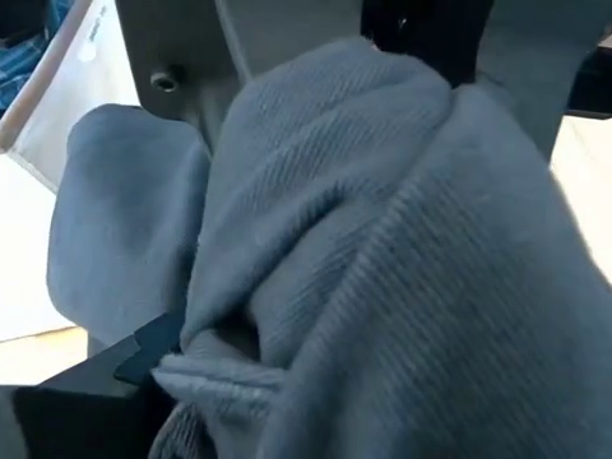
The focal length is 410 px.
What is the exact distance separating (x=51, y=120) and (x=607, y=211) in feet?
1.15

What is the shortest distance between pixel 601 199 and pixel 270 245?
31.4 centimetres

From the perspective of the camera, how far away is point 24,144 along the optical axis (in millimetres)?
204

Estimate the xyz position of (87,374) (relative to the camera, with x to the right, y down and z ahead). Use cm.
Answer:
(-3.3, 2.2, 6.1)

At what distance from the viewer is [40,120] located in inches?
8.20

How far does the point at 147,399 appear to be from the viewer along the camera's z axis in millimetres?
59

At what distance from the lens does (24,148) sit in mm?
205

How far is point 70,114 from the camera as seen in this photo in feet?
0.75

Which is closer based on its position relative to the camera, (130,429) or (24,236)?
(130,429)

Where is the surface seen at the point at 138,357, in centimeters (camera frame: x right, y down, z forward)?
(-2.8, 2.1, 6.7)

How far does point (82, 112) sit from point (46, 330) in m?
0.25

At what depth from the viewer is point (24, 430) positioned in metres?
0.04

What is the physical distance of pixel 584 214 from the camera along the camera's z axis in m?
0.29

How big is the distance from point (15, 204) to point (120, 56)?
0.12 meters

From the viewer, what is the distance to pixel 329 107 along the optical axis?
5.5 cm

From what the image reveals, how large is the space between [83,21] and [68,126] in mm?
76

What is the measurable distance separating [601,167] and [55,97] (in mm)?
359

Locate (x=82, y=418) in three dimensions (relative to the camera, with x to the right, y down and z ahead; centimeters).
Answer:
(-2.5, 2.1, 4.5)

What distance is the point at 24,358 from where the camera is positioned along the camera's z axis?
37.2 centimetres
